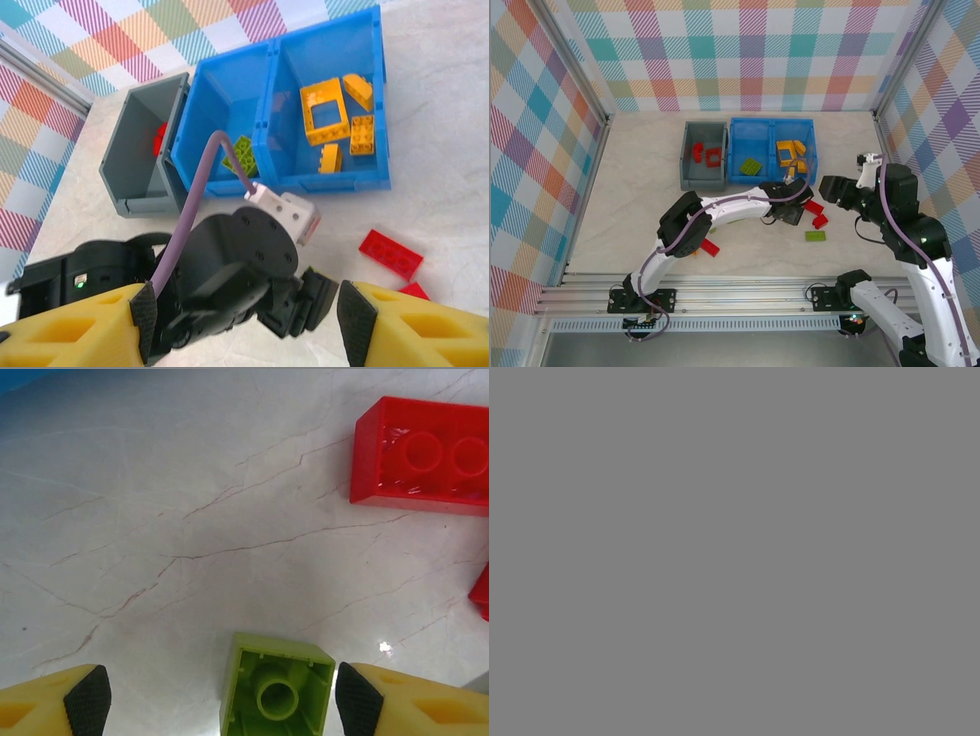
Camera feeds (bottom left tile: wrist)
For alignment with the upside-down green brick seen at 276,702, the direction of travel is right.
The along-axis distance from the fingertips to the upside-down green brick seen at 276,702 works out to 0.4 inches.
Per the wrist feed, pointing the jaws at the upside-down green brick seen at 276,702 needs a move down.
